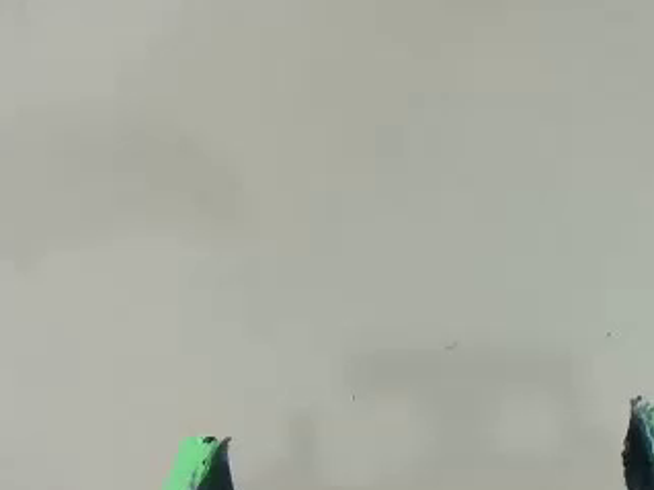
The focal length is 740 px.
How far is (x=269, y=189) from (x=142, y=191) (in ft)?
0.16

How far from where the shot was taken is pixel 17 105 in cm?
28.0

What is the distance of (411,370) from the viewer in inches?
10.60

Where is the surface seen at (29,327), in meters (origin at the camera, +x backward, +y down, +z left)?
(-0.267, 0.031, 0.116)

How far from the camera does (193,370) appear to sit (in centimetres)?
26.7

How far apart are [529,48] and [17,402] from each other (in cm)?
25.0

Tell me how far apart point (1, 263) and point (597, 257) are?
23.6 centimetres

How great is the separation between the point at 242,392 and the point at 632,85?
8.00 inches

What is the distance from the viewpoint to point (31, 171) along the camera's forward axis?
0.906 ft

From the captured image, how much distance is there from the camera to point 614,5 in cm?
29.3

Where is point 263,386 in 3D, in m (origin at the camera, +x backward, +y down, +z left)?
(-0.267, 0.052, 0.024)

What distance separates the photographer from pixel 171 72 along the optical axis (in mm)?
283

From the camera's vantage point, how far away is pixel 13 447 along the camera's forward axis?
26.0 cm

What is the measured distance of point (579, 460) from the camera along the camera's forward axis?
266 millimetres

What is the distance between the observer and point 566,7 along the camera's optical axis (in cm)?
29.3

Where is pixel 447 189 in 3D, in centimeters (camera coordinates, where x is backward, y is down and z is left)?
(-27.9, -2.1, -4.6)

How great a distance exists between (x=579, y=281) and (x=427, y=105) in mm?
92

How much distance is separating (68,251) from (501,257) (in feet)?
0.55
